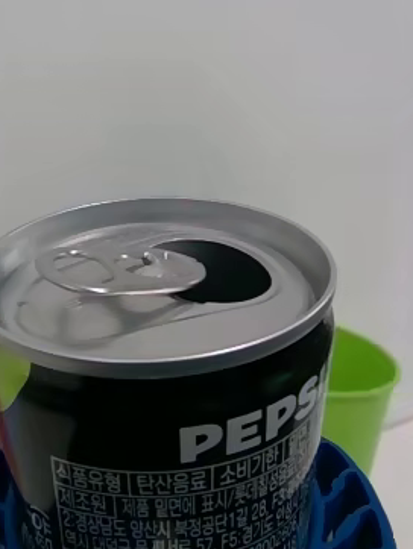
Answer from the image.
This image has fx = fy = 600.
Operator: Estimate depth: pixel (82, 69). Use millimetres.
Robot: 414
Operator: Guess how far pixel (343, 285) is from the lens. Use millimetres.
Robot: 680
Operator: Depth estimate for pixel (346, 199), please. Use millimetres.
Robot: 636
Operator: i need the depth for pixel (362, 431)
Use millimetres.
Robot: 457
